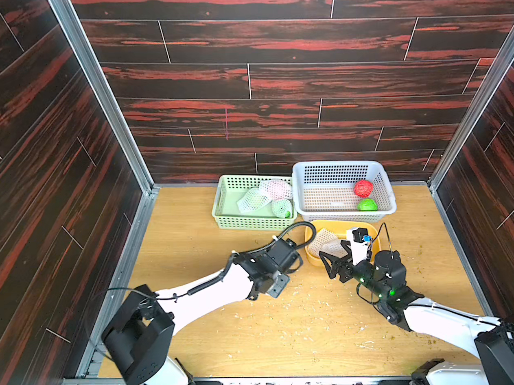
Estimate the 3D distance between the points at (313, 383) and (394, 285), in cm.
35.6
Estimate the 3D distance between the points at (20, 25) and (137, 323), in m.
0.697
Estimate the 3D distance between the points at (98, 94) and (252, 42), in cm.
50.2
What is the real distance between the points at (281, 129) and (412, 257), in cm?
62.7
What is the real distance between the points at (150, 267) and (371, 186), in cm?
84.9
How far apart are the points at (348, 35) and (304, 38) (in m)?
0.122
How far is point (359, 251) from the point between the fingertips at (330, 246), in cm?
12.0
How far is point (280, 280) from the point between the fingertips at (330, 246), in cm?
18.0
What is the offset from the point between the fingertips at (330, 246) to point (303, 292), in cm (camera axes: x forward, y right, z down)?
8.2, -6.9, 15.4
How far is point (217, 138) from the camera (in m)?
1.061
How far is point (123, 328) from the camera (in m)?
0.453
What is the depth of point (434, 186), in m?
1.247
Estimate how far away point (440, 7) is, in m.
0.764
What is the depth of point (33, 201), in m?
0.683
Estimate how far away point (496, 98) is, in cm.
91.8
